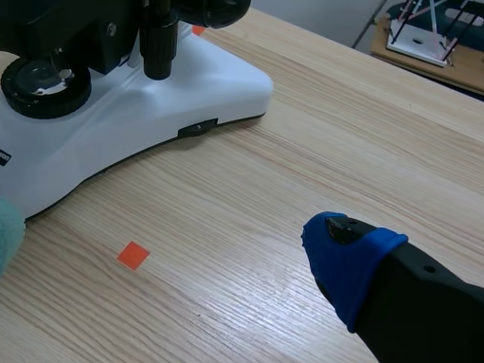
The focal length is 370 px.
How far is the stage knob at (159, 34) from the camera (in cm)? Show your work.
Physical size ≈ 2.6 cm
Edge pixels: (139, 33), (176, 36)
Size in the image = sqrt((176 - 139)^2 + (36 - 33)^2) = 37 px
Distance = focal length * physical size / size in the image = 370 * 2.6 / 37 = 26.0 cm
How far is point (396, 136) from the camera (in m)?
0.398
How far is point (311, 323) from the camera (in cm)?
28.7
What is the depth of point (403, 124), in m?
0.409
